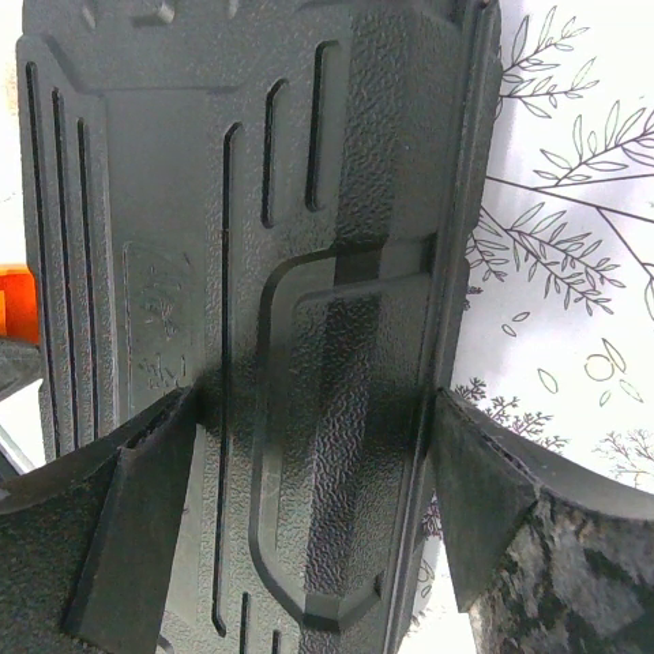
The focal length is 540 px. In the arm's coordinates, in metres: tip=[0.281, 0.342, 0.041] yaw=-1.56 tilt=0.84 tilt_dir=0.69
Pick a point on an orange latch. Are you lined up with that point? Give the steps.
Orange latch: pixel (6, 286)
Where the gripper would land if it went straight down: (313, 399)
Gap right in the picture ≈ -0.126 m
Gap up in the picture ≈ 0.022 m
Picture right, in the arm's axes = (cos(yaw), sin(yaw)) = (cos(-1.56), sin(-1.56)) = (0.011, -1.000)
Picture up, in the arm's axes = (-sin(yaw), cos(yaw)) = (1.000, 0.011)
Move = gap right × picture right + gap up × picture up = -0.126 × (0.011, -1.000) + 0.022 × (1.000, 0.011) = (0.021, 0.126) m
Goal = tip + move = (0.281, 0.342) + (0.021, 0.126) = (0.302, 0.468) m
Distance to move = √(0.021² + 0.126²) = 0.128 m
Lined up (within 0.02 m)? 0.128 ≥ 0.02, so no
